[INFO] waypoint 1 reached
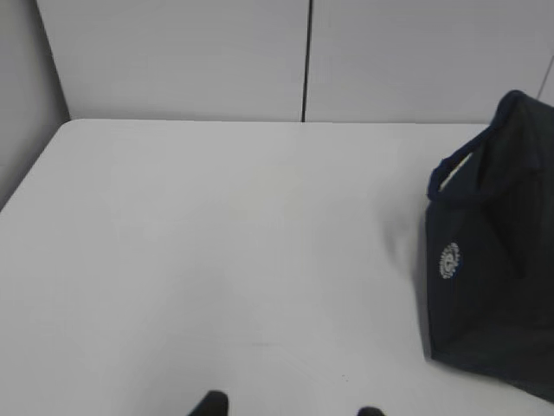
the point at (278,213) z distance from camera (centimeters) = 46.6
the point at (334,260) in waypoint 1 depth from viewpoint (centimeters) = 42.4
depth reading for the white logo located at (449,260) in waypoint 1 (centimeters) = 34.5
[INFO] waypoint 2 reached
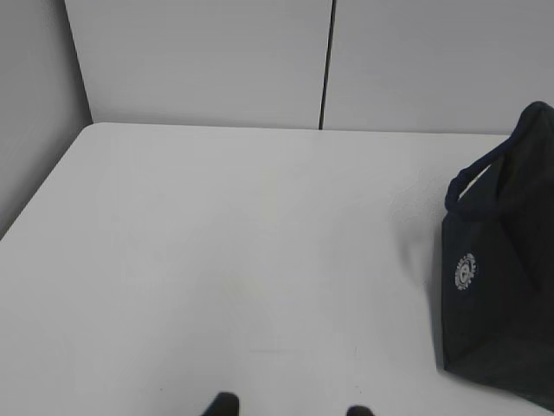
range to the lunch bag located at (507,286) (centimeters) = 21.1
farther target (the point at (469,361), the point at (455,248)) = point at (455,248)
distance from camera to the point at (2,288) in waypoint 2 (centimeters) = 27.2
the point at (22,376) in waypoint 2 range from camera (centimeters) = 23.4
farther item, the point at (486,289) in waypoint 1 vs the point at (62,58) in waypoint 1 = point at (62,58) in waypoint 1
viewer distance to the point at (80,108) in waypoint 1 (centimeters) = 60.6
